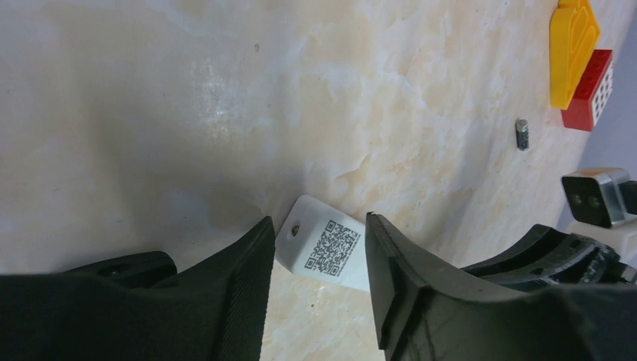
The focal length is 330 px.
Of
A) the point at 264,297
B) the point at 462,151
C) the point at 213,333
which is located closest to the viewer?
the point at 213,333

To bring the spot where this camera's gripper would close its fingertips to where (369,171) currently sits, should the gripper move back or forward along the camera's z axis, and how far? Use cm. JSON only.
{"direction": "forward", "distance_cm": 4.4}

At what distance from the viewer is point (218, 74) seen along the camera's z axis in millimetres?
116

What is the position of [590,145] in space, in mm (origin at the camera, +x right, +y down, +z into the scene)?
(527, -69, 635)

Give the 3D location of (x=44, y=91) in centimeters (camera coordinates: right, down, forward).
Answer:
(-7.6, -2.4, 8.7)

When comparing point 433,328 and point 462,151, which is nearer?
point 433,328

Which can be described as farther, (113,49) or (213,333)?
(113,49)

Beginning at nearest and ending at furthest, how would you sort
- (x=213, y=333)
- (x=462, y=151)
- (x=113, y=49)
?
(x=213, y=333) < (x=113, y=49) < (x=462, y=151)

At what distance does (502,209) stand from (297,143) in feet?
1.097

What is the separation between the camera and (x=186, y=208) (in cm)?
12.5

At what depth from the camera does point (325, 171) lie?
16.8cm

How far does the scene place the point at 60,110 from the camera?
9.0 centimetres

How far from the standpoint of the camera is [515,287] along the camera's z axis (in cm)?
22.1

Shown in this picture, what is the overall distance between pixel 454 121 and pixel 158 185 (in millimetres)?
206

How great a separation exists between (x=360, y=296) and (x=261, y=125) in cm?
15.4

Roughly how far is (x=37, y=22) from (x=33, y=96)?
19mm

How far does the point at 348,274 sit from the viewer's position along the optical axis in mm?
174

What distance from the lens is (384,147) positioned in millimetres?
195

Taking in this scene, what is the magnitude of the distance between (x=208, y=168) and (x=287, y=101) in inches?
1.71

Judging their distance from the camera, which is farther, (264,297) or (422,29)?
(422,29)

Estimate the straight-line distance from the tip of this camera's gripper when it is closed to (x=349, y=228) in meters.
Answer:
0.019

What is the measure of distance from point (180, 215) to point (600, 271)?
26.0cm

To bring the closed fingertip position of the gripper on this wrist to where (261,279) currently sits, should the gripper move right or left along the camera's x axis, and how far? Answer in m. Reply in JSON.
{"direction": "left", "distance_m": 0.021}

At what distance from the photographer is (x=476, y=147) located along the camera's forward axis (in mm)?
284

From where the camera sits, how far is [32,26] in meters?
0.082

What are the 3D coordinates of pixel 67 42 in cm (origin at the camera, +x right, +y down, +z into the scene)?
(-6.9, -3.7, 8.7)

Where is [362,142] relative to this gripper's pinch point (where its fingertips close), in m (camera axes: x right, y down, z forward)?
(0.021, -0.040, 0.031)
